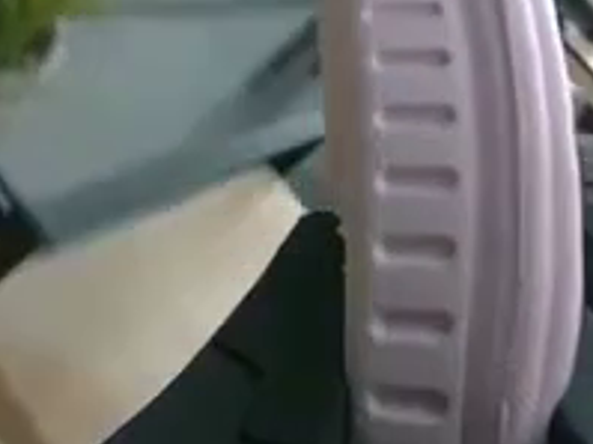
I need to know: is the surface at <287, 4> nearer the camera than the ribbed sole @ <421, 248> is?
no

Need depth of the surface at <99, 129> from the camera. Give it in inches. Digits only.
90.6

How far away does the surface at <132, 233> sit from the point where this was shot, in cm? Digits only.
30.4

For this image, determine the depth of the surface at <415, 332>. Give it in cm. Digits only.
7.1

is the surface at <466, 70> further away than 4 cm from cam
yes

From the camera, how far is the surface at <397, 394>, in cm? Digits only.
7.1

